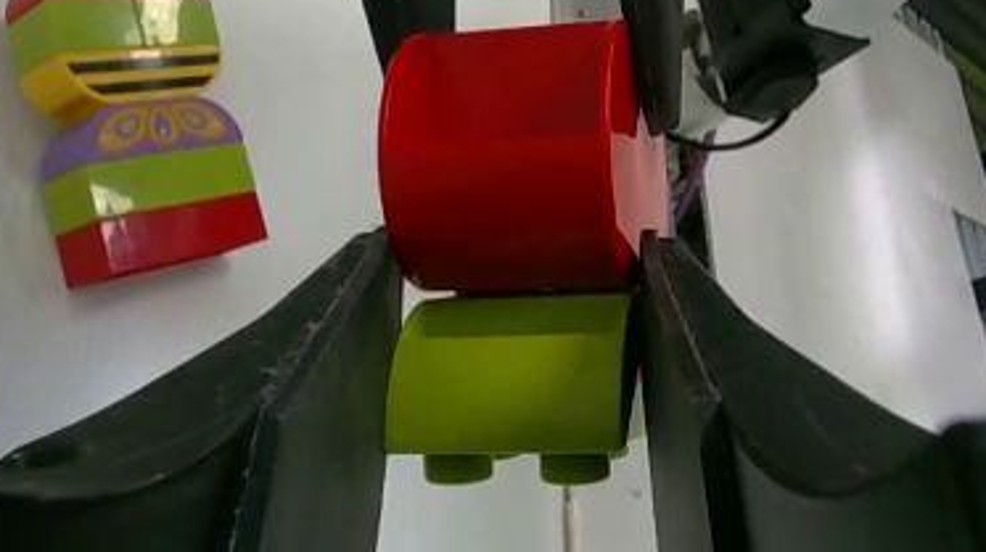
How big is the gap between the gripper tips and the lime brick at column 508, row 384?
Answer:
0.02 metres
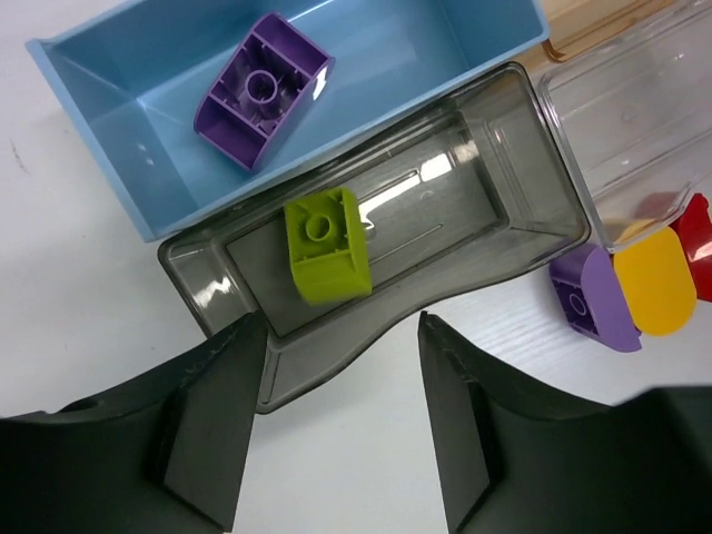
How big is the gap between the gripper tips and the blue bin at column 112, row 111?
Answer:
0.12 metres
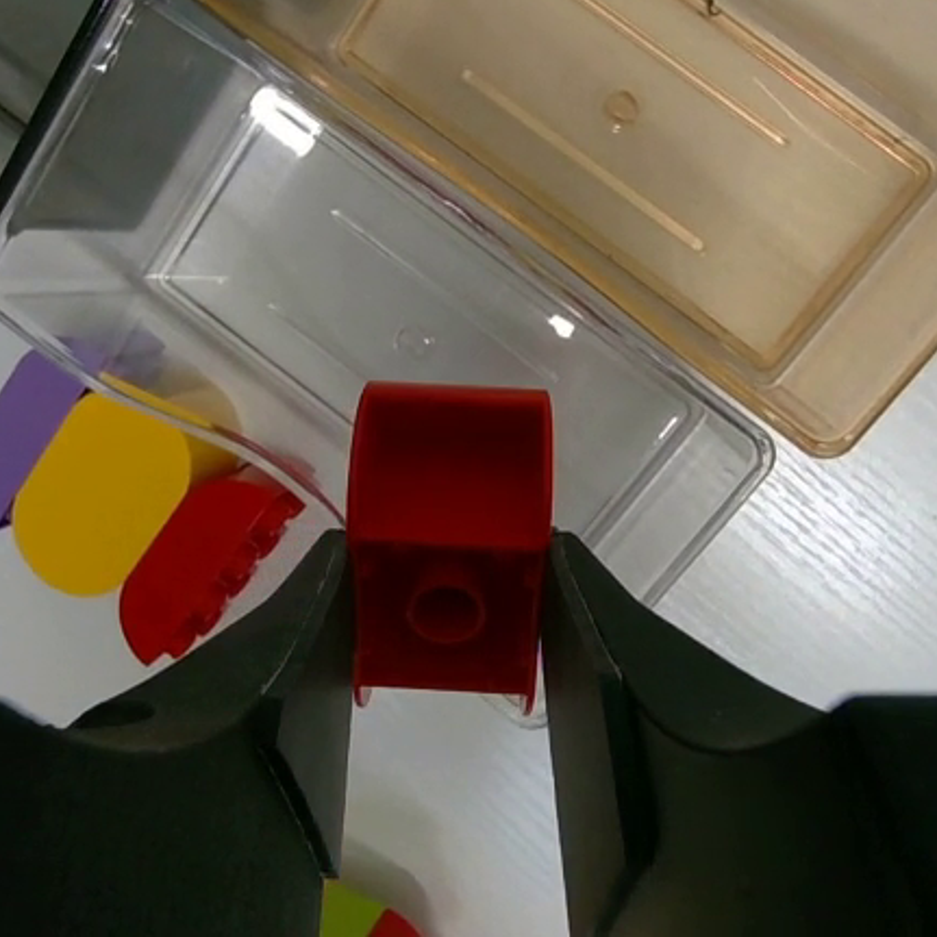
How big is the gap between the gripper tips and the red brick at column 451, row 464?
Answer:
0.02 metres
